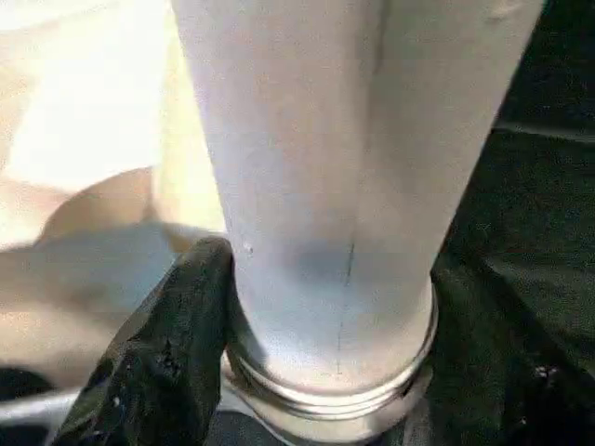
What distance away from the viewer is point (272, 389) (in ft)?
0.30

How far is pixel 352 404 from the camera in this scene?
9.0 centimetres

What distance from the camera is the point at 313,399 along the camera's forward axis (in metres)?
0.09

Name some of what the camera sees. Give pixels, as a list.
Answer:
- tube (325, 139)
